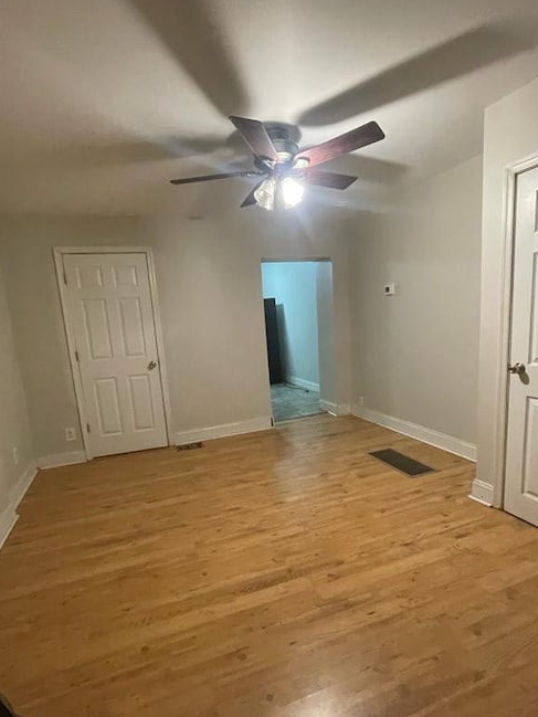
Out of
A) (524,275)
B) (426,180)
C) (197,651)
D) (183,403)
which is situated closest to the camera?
(197,651)

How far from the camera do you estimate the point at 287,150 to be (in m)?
2.41

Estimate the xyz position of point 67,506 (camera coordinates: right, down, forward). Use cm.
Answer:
(-156, 116, 295)

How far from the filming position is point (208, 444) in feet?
13.8

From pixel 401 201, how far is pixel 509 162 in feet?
5.47

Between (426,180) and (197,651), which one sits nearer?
(197,651)

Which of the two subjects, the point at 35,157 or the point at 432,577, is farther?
the point at 35,157

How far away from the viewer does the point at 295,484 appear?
3066 millimetres

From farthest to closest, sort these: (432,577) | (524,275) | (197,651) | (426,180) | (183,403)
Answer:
1. (183,403)
2. (426,180)
3. (524,275)
4. (432,577)
5. (197,651)

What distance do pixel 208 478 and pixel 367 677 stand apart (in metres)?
2.12

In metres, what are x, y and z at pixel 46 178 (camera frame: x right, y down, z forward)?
(-1.60, -1.27, 2.94)

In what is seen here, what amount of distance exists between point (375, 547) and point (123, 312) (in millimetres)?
3205

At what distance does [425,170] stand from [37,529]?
4.03 metres

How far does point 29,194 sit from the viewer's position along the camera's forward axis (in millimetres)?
3239

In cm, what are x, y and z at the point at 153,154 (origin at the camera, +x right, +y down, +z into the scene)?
(-75, -130, 265)

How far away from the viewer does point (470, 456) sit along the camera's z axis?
333cm

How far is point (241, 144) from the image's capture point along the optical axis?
2.59 meters

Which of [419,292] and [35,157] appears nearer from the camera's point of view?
[35,157]

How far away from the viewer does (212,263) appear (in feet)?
14.2

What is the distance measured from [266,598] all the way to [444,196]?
337cm

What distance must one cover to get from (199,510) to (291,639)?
1311mm

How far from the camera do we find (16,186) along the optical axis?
3036mm

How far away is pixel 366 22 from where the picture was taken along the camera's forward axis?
1658 millimetres
